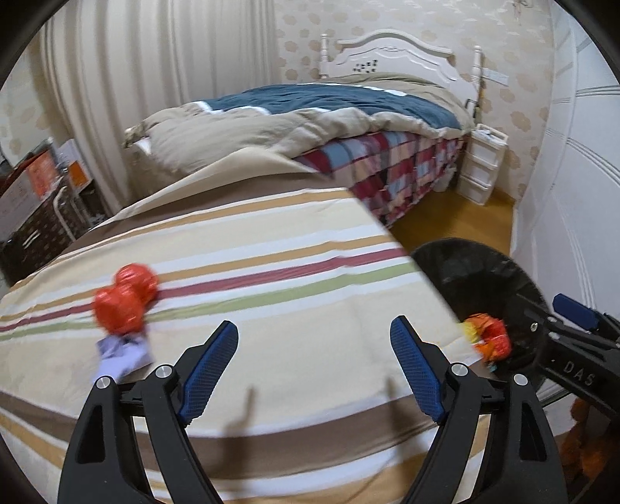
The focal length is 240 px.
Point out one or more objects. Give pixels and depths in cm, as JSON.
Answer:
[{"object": "striped beige cloth", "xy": [271, 302], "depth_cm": 17.4}]

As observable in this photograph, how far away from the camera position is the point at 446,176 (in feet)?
4.61

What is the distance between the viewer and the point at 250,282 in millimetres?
188

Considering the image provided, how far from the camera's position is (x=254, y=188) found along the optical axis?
0.28 m

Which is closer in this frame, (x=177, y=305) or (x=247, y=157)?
(x=177, y=305)

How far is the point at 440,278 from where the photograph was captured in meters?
0.33

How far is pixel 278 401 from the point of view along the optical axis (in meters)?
0.12

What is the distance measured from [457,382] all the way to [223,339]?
94 mm

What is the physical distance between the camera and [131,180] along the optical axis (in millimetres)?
1357

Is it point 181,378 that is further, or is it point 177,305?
point 177,305

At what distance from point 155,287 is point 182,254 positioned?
0.162ft

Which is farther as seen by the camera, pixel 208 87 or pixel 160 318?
pixel 208 87

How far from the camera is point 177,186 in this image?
0.26 metres

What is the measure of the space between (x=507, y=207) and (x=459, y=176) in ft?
1.81

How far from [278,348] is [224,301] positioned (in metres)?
0.06

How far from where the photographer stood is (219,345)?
0.09 m

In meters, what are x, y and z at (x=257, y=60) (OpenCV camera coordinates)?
(-0.506, -1.858, 1.590)

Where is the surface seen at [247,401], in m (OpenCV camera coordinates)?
(-0.039, 0.085, 0.122)
